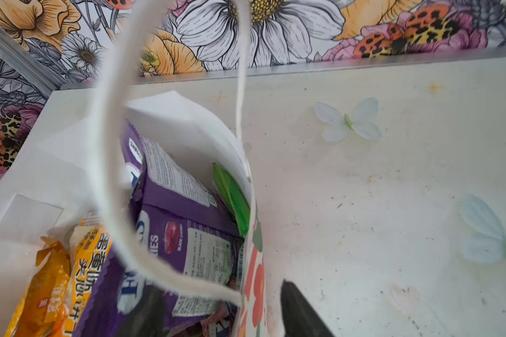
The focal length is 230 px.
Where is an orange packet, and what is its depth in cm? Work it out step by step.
Pixel: (35, 313)
Edge pixels: (22, 297), (58, 311)
Span in pixels = √((58 − 22)² + (311 − 297)²) = 39 px
True span ≈ 2.8 cm
Depth = focal length × true span ÷ span in pixels = 230 × 2.8 ÷ 39 = 16.5 cm
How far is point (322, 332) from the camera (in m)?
0.07
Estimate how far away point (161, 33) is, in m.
0.50
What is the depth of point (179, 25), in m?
0.48
